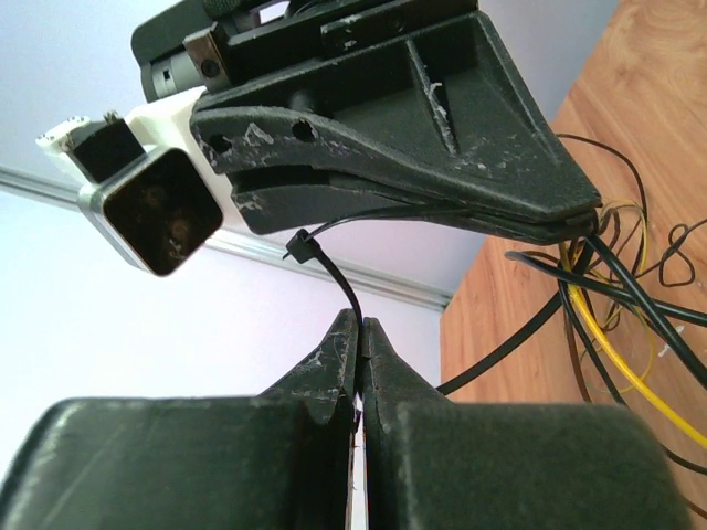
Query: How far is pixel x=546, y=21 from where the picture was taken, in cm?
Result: 55.4 cm, roughly.
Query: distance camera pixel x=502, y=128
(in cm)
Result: Depth: 11.4 cm.
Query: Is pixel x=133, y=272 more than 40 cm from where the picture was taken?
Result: yep
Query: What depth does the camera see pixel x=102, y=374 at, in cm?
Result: The camera is 62.7 cm from pixel x=102, y=374.
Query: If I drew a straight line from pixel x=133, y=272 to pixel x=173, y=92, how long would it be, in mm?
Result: Around 656 mm, point to point.
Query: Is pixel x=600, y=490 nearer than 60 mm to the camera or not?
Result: yep
